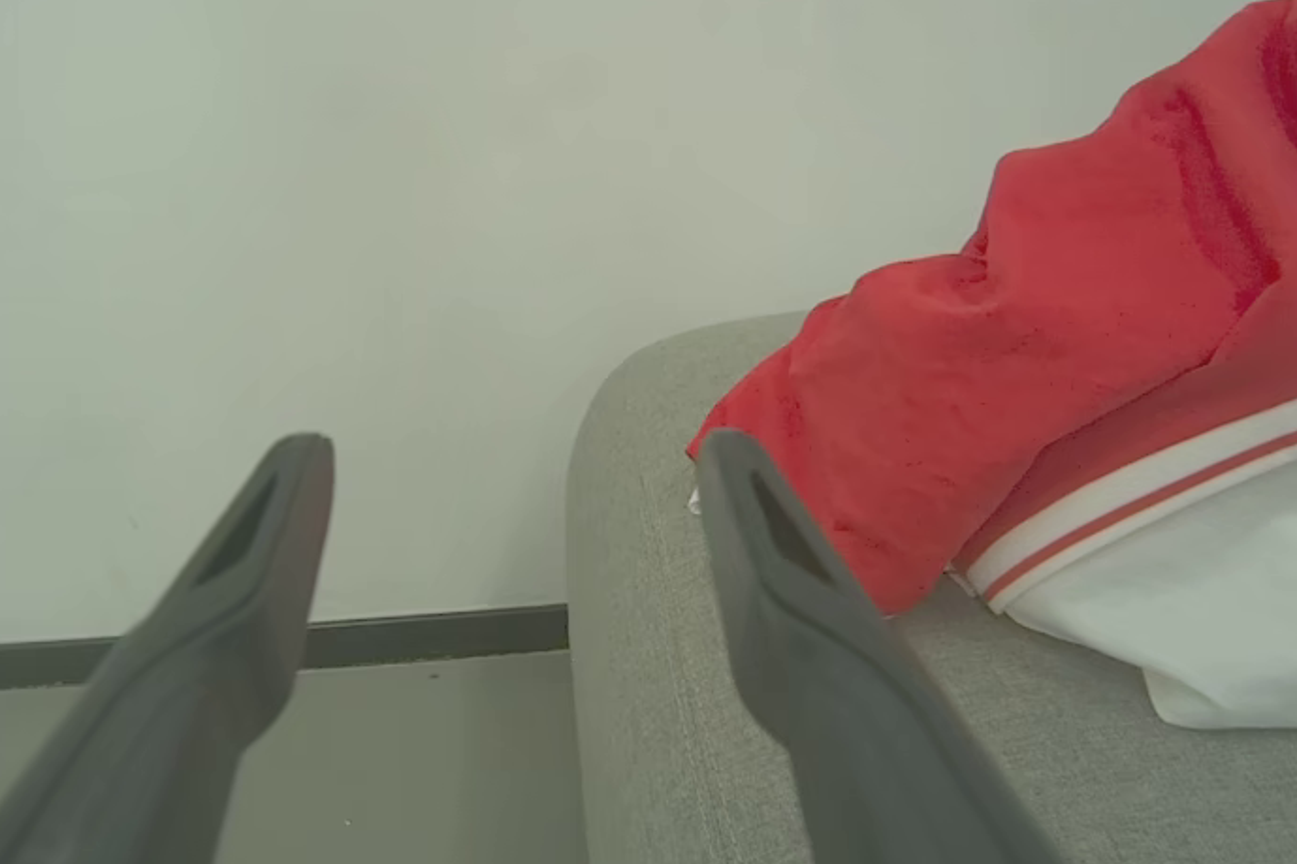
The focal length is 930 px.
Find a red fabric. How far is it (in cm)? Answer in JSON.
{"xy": [1196, 272], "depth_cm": 26.8}
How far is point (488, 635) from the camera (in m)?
0.828
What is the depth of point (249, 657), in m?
0.088
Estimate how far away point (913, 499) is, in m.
0.300
